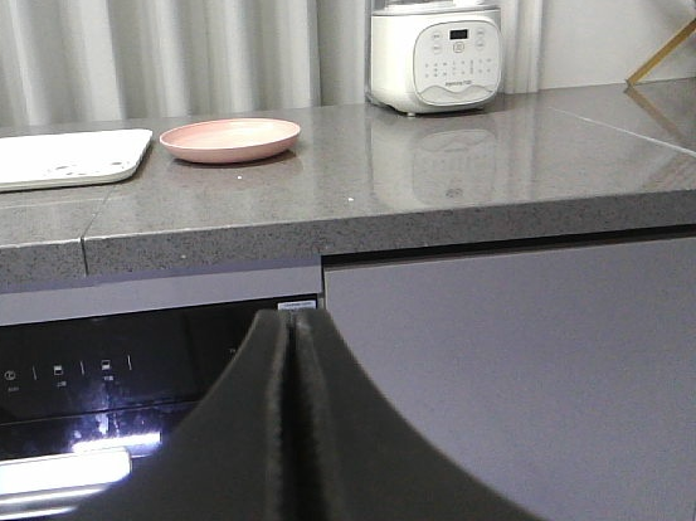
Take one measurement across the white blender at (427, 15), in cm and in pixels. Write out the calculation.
Real span ≈ 21.2 cm
Edge pixels: (370, 15), (499, 15)
Apparent span = 499 - 370 = 129 px
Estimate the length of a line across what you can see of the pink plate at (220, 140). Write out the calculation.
Real span ≈ 18.7 cm
Edge pixels: (160, 140), (295, 140)
Apparent span = 295 - 160 = 135 px
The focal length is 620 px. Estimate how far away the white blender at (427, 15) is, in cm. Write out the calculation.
Distance = focal length × real span / apparent span = 620 × 21.2 / 129 = 101.9 cm
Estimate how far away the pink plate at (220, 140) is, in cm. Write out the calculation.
Distance = focal length × real span / apparent span = 620 × 18.7 / 135 = 85.9 cm
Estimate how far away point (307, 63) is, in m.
1.21
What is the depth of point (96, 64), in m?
1.18
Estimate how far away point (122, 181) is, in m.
0.77
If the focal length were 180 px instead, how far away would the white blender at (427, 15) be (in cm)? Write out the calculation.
Distance = focal length × real span / apparent span = 180 × 21.2 / 129 = 29.6 cm
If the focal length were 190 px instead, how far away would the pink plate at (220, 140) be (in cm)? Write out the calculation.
Distance = focal length × real span / apparent span = 190 × 18.7 / 135 = 26.3 cm
